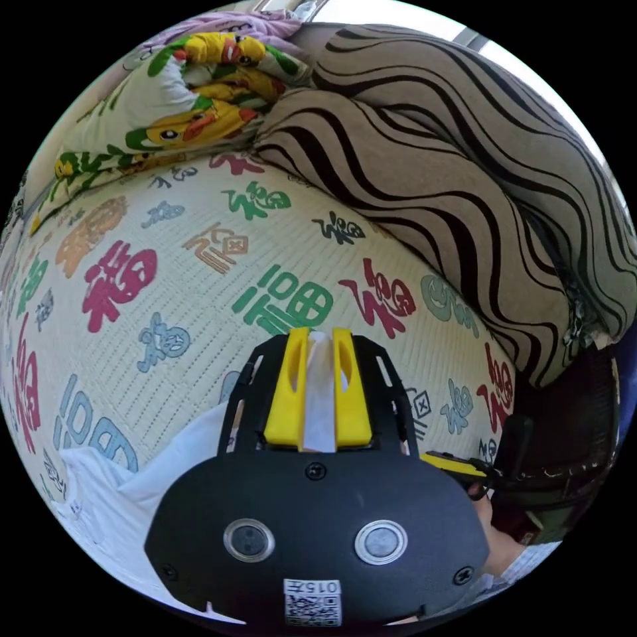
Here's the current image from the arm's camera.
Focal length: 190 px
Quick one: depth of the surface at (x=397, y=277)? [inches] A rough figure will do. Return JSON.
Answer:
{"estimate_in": 11}
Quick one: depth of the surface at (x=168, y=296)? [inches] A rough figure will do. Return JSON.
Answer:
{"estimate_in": 6}
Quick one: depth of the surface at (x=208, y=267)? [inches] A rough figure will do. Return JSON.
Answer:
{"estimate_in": 7}
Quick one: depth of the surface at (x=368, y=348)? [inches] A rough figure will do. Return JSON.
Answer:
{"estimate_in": 4}
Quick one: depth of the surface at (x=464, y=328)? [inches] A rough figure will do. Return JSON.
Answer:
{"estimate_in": 11}
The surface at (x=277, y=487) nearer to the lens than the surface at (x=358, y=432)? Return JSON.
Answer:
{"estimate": true}
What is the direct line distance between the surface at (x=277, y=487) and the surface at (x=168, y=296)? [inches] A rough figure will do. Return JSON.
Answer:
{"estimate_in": 8}
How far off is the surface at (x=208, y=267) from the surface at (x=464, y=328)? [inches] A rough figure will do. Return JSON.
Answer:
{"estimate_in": 16}
